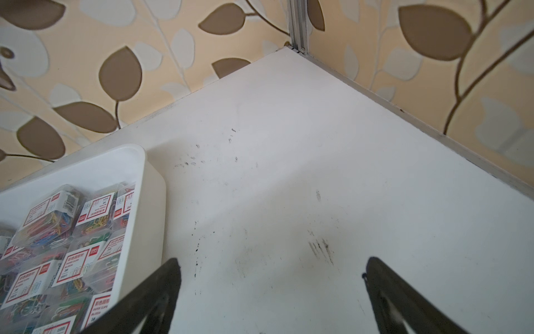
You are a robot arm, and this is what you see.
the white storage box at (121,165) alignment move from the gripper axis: Left 9 inches, down 2 inches.
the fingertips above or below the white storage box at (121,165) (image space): Below.
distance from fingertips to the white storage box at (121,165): 12 inches.
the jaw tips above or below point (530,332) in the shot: Above.
